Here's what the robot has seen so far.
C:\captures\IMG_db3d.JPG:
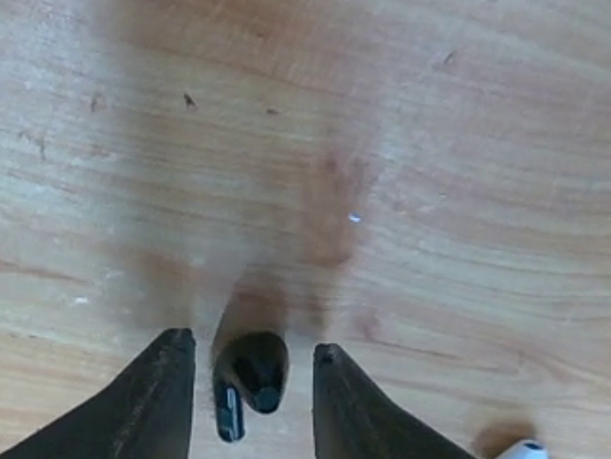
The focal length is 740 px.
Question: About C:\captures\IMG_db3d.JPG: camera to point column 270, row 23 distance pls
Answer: approx. 119 mm

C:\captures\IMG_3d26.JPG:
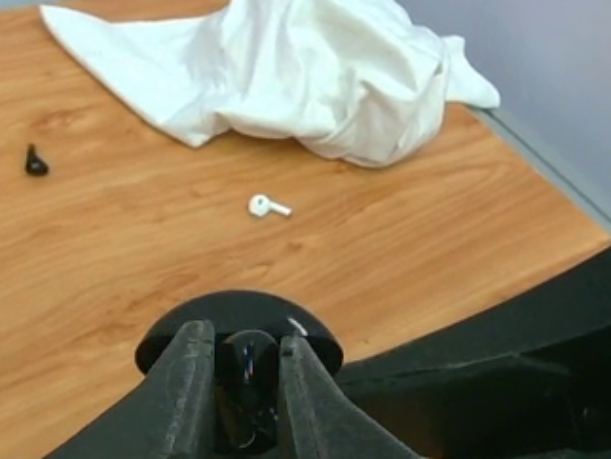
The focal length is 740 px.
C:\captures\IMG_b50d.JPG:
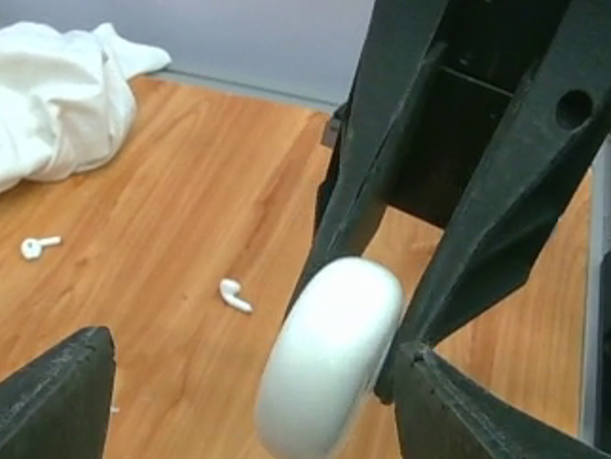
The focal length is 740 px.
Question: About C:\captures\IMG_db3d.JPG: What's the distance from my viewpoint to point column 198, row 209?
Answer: approx. 136 mm

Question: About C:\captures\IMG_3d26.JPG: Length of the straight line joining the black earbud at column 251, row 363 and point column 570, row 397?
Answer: approx. 88 mm

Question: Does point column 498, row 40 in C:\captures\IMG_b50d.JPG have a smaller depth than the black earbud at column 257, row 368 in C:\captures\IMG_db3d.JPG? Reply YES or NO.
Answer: NO

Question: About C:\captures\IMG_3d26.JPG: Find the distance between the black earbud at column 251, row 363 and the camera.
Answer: approx. 150 mm

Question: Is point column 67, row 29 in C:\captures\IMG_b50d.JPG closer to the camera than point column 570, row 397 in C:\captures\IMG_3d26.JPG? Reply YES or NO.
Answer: NO

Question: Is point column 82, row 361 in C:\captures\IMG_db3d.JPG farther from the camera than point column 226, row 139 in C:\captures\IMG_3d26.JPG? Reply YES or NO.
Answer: NO

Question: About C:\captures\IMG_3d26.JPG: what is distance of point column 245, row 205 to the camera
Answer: approx. 551 mm

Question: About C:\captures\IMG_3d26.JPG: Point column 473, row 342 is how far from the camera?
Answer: approx. 181 mm

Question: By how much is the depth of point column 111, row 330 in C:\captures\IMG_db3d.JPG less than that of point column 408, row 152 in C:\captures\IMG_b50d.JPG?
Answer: 75 mm

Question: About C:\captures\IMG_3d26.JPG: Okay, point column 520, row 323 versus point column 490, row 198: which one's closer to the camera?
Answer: point column 520, row 323

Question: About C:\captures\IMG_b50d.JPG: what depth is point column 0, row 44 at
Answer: approx. 590 mm

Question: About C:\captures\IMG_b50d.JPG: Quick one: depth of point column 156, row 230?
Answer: approx. 591 mm

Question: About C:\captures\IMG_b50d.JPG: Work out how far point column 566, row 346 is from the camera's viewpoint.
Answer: approx. 529 mm

